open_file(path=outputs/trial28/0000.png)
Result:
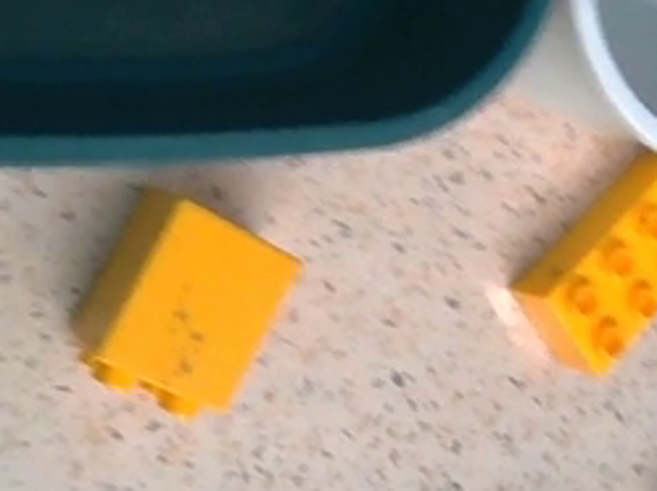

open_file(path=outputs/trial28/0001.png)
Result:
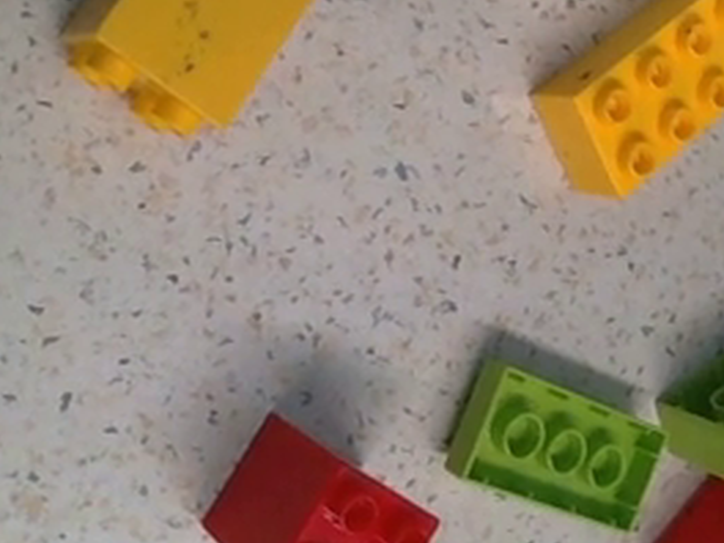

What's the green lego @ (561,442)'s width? 31mm wide.
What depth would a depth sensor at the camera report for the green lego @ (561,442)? It's about 292mm away.
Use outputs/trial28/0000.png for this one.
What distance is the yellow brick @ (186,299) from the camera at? The yellow brick @ (186,299) sits about 219mm away.
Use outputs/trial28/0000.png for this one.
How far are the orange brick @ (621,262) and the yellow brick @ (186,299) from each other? Somewhere around 130mm.
